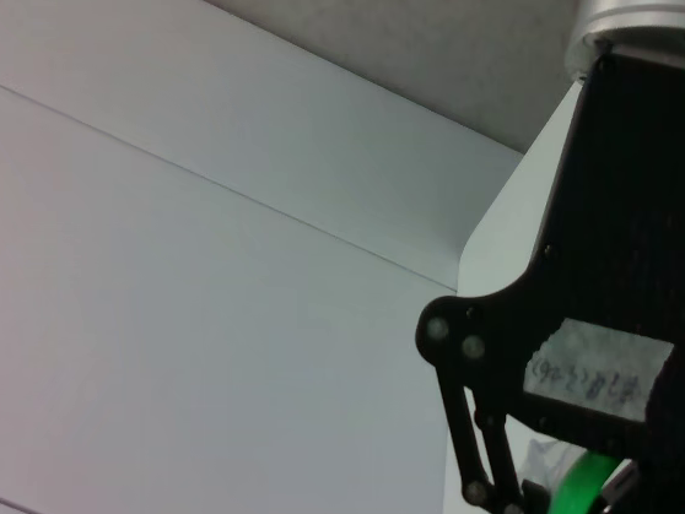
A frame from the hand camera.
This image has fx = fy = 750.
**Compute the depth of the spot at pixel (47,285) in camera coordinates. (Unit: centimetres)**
54.4 cm

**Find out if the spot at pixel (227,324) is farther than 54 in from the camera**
no

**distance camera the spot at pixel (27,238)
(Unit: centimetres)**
56.3 cm

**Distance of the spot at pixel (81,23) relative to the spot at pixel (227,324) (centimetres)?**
38.1 cm

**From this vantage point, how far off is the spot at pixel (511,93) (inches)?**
39.9 in

